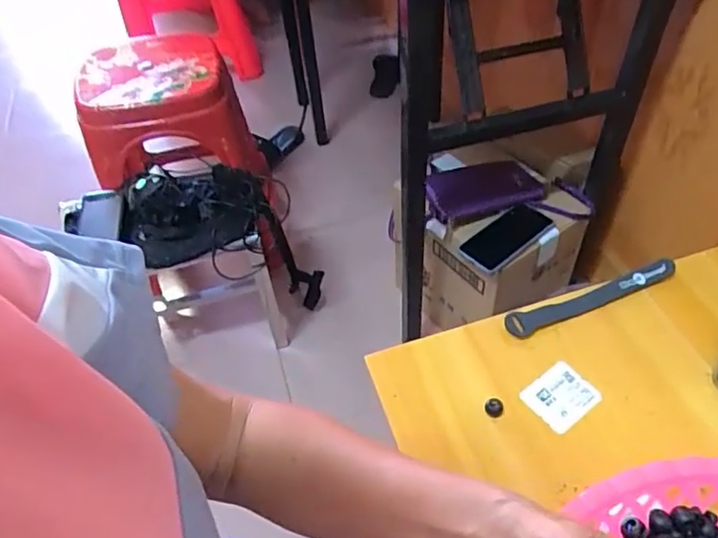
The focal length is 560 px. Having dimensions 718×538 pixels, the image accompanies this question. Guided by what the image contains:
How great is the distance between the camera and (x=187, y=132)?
105.9cm

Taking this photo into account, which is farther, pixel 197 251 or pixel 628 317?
pixel 197 251

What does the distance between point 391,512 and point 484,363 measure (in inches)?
9.57

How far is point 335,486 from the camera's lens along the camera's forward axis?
0.32 meters

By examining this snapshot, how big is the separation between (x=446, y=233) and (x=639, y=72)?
39.8cm

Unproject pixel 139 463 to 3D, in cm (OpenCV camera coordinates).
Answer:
(-8.6, 7.7, 22.8)

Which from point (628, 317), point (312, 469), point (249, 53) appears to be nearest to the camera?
point (312, 469)

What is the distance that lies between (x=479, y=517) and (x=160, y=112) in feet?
3.18

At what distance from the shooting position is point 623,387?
49.2 cm

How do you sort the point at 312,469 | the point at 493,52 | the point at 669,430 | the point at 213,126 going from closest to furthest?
1. the point at 312,469
2. the point at 669,430
3. the point at 493,52
4. the point at 213,126

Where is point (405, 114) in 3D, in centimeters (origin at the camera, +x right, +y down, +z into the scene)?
(8.8, -29.0, 104.1)

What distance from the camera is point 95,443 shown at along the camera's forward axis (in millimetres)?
216

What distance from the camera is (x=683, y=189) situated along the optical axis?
0.93 metres

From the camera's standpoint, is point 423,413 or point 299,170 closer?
point 423,413

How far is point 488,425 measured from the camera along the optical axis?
1.563ft

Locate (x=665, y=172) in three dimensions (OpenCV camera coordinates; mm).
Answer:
(538, -169, 938)

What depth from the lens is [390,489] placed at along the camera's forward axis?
30.4 cm

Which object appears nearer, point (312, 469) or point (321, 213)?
point (312, 469)

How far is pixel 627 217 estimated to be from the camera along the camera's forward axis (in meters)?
1.03

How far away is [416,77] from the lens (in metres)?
0.96

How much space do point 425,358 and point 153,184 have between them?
656 millimetres

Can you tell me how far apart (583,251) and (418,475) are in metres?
0.92

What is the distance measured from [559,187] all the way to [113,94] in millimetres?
849
